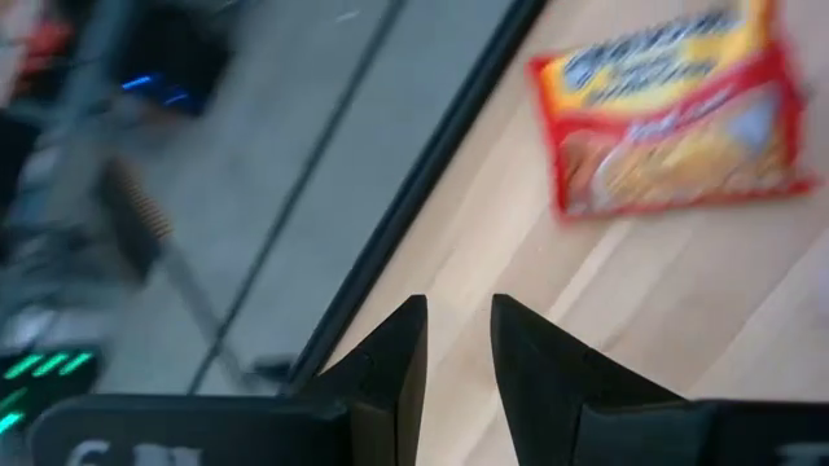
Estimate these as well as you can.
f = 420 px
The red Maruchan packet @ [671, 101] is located 21.3 centimetres from the end effector's fingertips.
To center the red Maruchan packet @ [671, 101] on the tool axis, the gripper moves 13.6 centimetres to the right and 4.7 centimetres up.
